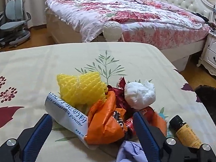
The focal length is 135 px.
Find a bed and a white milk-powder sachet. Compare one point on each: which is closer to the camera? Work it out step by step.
Bed: pixel (132, 21), depth ≈ 69.7 cm
White milk-powder sachet: pixel (66, 115), depth ≈ 16.3 cm
Compare the depths: 16.3 < 69.7
Closer: white milk-powder sachet
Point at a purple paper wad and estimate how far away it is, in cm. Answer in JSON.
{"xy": [131, 157], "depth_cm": 13.0}
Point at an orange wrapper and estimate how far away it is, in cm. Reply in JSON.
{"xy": [103, 121], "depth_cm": 13.9}
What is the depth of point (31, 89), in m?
0.239
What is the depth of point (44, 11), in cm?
241.5
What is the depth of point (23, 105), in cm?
20.8
